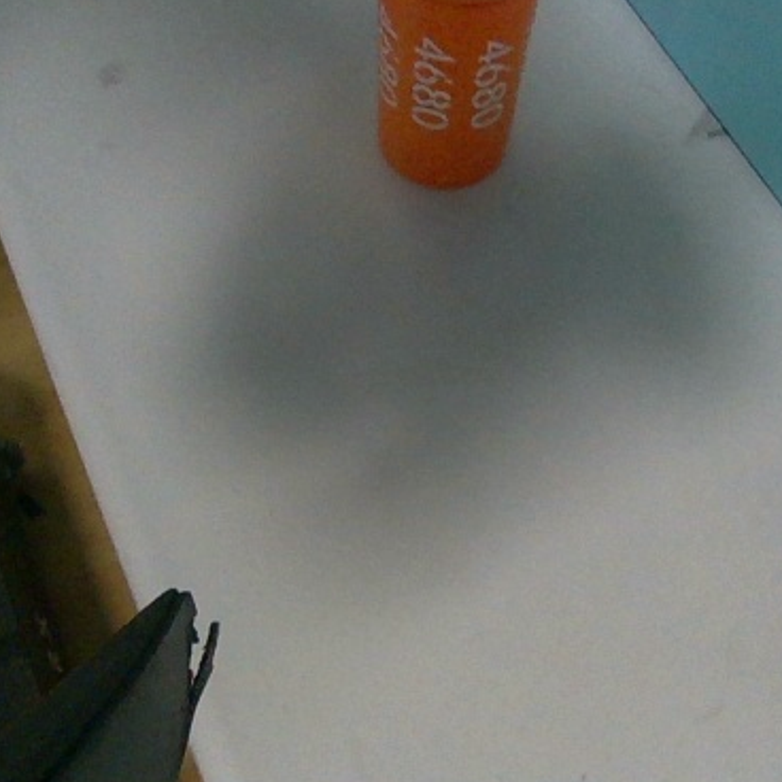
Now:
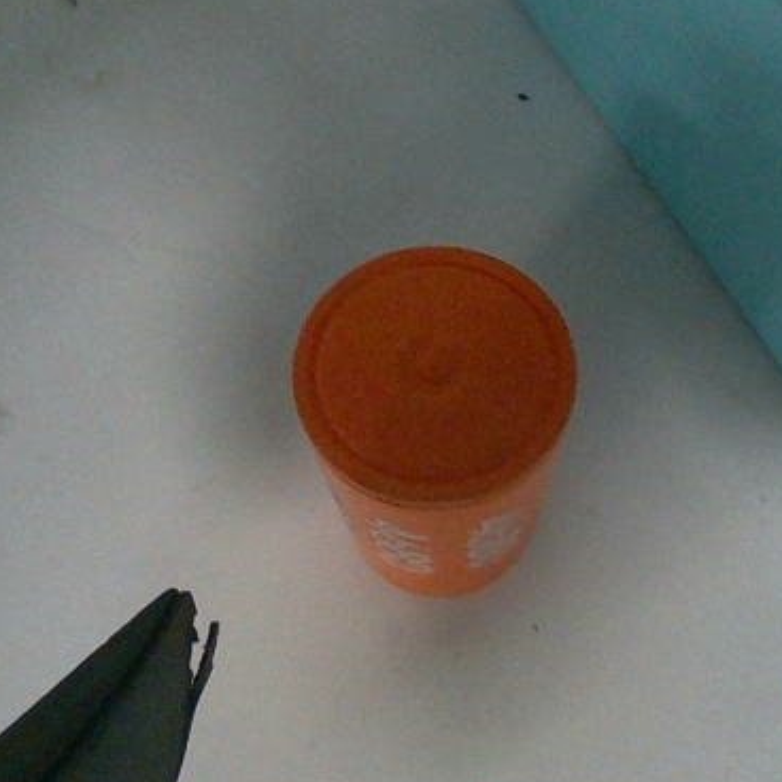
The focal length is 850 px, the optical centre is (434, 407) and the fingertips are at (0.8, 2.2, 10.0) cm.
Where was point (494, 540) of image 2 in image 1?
[489, 90]
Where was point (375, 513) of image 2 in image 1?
[423, 28]
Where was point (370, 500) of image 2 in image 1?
[424, 5]
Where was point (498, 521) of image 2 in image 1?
[496, 57]
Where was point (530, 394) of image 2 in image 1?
out of view
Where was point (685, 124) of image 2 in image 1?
out of view
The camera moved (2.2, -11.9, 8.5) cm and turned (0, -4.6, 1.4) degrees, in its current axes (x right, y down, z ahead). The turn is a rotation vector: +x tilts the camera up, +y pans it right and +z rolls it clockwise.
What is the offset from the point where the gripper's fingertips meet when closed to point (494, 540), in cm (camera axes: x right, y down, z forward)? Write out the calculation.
In image 1: (489, 90)
Lens distortion: small
Corrected for the turn = (489, 90) rotated by (0, 4.6, -1.4) degrees = (550, 85)
Disparity in y = 85 - 540 = -455 px
Pixels from centre = 85 - 407 = -322 px
Depth = (focal length · move down - pixels from centre · move ahead) / disparity = (850 · (-11.9) - (-322) · 8.5) / (-455) = (-10115 - (-2737)) / (-455) = -7378 / (-455) = 16.2 cm
Right of the camera = (x - centre x) · depth / focal length = (494 - 434) · 16.2 / 850 = 1.1 cm
Down from the camera = (y - centre y) · depth / focal length = (540 - 407) · 16.2 / 850 = 2.5 cm
Offset = (right, down, depth) - fingertips = (1.1, 2.5, 16.2) - (0.8, 2.2, 10.0) = (0.3, 0.3, 6.2) cm
Would closing now pinch that exact spot? no
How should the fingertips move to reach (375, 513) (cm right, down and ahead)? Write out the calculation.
In image 1: (423, 28)
Lens distortion: small
Corrected for the turn = (423, 28) rotated by (0, 4.6, -1.4) degrees = (482, 27)
Disparity in y = 27 - 513 = -486 px
Pixels from centre = 27 - 407 = -380 px
Depth = (focal length · move down - pixels from centre · move ahead) / disparity = (850 · (-11.9) - (-380) · 8.5) / (-486) = (-10115 - (-3230)) / (-486) = -6885 / (-486) = 14.2 cm
Right of the camera = (x - centre x) · depth / focal length = (375 - 434) · 14.2 / 850 = -1.0 cm
Down from the camera = (y - centre y) · depth / focal length = (513 - 407) · 14.2 / 850 = 1.8 cm
Offset = (right, down, depth) - fingertips = (-1.0, 1.8, 14.2) - (0.8, 2.2, 10.0) = (-1.8, -0.4, 4.2) cm
Would closing now pinch that exact spot? no
